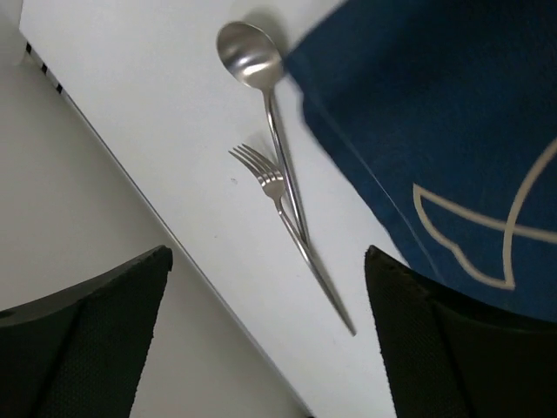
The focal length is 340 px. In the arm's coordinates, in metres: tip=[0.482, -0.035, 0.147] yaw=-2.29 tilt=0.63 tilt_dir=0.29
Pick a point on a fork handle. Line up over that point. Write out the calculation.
Fork handle: pixel (327, 286)
Going straight down, the gripper lands at: (364, 155)
Gap right in the image ≈ -0.023 m
Gap up in the image ≈ -0.149 m
Image right, in the arm's axes = (cos(yaw), sin(yaw)) = (cos(-2.29), sin(-2.29)) = (-0.659, -0.752)
Image up, in the arm's axes = (-sin(yaw), cos(yaw)) = (0.752, -0.659)
Move = gap right × image right + gap up × image up = -0.023 × (-0.659, -0.752) + (-0.149) × (0.752, -0.659) = (-0.097, 0.115) m
Goal = tip + move = (0.482, -0.035) + (-0.097, 0.115) = (0.385, 0.080) m
Length of the move = √((-0.097)² + 0.115²) = 0.150 m
Lined up before the move (within 0.02 m)? 0.150 ≥ 0.02, so no
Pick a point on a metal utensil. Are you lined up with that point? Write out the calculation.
Metal utensil: pixel (265, 171)
Going straight down, the gripper lands at: (364, 155)
Gap right in the image ≈ -0.086 m
Gap up in the image ≈ -0.037 m
Image right, in the arm's axes = (cos(yaw), sin(yaw)) = (cos(-2.29), sin(-2.29)) = (-0.659, -0.752)
Image up, in the arm's axes = (-sin(yaw), cos(yaw)) = (0.752, -0.659)
Move = gap right × image right + gap up × image up = -0.086 × (-0.659, -0.752) + (-0.037) × (0.752, -0.659) = (0.029, 0.089) m
Goal = tip + move = (0.482, -0.035) + (0.029, 0.089) = (0.511, 0.054) m
Length of the move = √(0.029² + 0.089²) = 0.094 m
Lined up (within 0.02 m)? 0.094 ≥ 0.02, so no
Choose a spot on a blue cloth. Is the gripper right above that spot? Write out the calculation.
Blue cloth: pixel (430, 95)
Going straight down, the gripper lands at: (364, 155)
Gap right in the image ≈ 0.034 m
Gap up in the image ≈ 0.046 m
Image right, in the arm's axes = (cos(yaw), sin(yaw)) = (cos(-2.29), sin(-2.29)) = (-0.659, -0.752)
Image up, in the arm's axes = (-sin(yaw), cos(yaw)) = (0.752, -0.659)
Move = gap right × image right + gap up × image up = 0.034 × (-0.659, -0.752) + 0.046 × (0.752, -0.659) = (0.012, -0.056) m
Goal = tip + move = (0.482, -0.035) + (0.012, -0.056) = (0.494, -0.091) m
Length of the move = √(0.012² + (-0.056)²) = 0.057 m
Lined up (within 0.02 m)? 0.057 ≥ 0.02, so no
